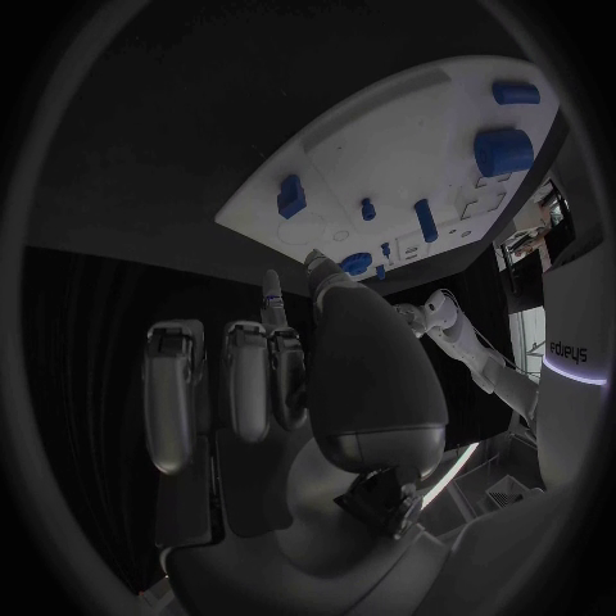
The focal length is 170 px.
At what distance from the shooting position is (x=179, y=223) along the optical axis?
5.98 inches

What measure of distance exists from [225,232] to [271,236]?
58mm

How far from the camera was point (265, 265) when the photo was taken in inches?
11.36

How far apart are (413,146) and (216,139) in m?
0.146

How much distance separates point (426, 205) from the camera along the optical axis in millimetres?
147

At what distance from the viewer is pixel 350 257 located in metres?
0.299

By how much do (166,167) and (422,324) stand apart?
534 mm

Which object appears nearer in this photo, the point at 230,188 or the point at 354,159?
the point at 354,159

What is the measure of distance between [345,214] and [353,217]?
0.066ft

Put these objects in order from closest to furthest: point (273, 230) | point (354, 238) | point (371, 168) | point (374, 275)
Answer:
point (371, 168) < point (273, 230) < point (354, 238) < point (374, 275)

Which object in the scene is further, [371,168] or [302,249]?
[302,249]

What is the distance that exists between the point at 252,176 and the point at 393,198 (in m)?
0.136

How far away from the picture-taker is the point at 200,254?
216mm

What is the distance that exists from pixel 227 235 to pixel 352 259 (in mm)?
210

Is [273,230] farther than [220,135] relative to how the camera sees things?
Yes

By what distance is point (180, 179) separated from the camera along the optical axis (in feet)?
0.355

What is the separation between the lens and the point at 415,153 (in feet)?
0.320

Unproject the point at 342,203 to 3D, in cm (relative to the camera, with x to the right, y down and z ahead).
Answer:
(3.7, -8.0, 15.1)

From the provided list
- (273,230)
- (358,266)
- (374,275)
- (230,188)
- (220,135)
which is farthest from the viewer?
(374,275)

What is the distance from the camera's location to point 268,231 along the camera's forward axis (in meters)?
0.199

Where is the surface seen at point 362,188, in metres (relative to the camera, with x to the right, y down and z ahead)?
(0.052, -0.085, 0.133)

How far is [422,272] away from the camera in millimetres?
484

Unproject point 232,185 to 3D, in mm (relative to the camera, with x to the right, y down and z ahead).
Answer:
(-64, -89, 132)
